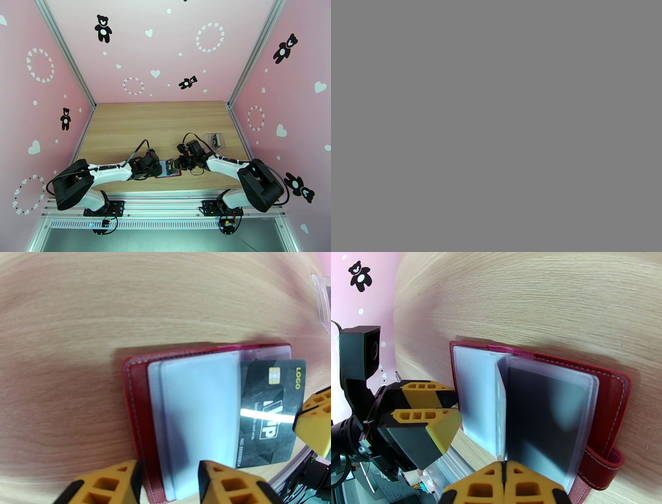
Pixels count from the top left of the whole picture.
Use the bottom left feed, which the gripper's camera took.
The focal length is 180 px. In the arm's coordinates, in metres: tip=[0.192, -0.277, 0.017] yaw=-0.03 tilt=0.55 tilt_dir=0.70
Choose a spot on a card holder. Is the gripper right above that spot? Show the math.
Card holder: pixel (136, 417)
Going straight down, the gripper lands at: (169, 466)
Error right in the picture ≈ -0.018 m
Error up in the picture ≈ 0.030 m
Picture right, in the arm's axes = (cos(yaw), sin(yaw)) = (cos(-0.03), sin(-0.03)) = (1.000, -0.030)
Picture up, in the arm's axes = (-sin(yaw), cos(yaw)) = (0.030, 1.000)
Move = error right × picture right + error up × picture up = -0.018 × (1.000, -0.030) + 0.030 × (0.030, 1.000) = (-0.017, 0.031) m
Target = tip + move = (0.192, -0.277) + (-0.017, 0.031) = (0.175, -0.246) m
Distance to move = √((-0.017)² + 0.031²) = 0.035 m
Lined up (within 0.02 m)? 0.035 ≥ 0.02, so no
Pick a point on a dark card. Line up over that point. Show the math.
Dark card: pixel (269, 417)
Going straight down, the gripper lands at: (169, 466)
Error right in the picture ≈ 0.071 m
Error up in the picture ≈ 0.020 m
Picture right, in the arm's axes = (cos(yaw), sin(yaw)) = (cos(-0.03), sin(-0.03)) = (1.000, -0.030)
Picture up, in the arm's axes = (-sin(yaw), cos(yaw)) = (0.030, 1.000)
Move = error right × picture right + error up × picture up = 0.071 × (1.000, -0.030) + 0.020 × (0.030, 1.000) = (0.072, 0.018) m
Target = tip + move = (0.192, -0.277) + (0.072, 0.018) = (0.264, -0.259) m
Distance to move = √(0.072² + 0.018²) = 0.074 m
Lined up before the move (within 0.02 m)? 0.074 ≥ 0.02, so no
